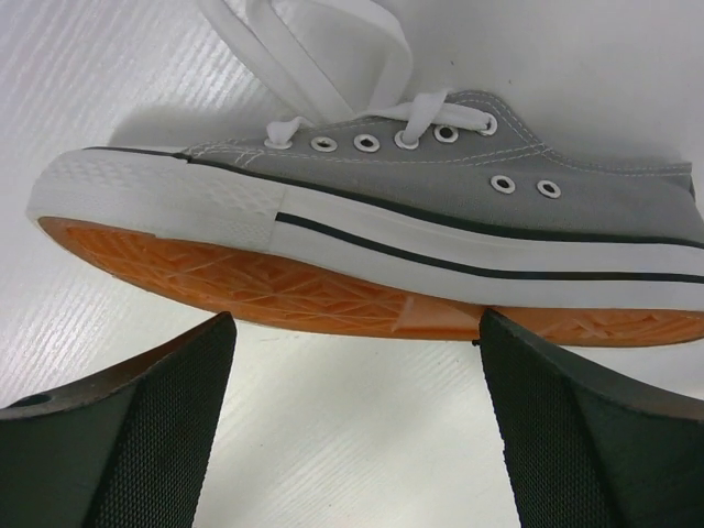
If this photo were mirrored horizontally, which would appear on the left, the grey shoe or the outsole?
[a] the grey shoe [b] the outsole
[a]
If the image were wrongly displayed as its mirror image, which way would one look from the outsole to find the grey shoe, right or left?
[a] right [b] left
[b]
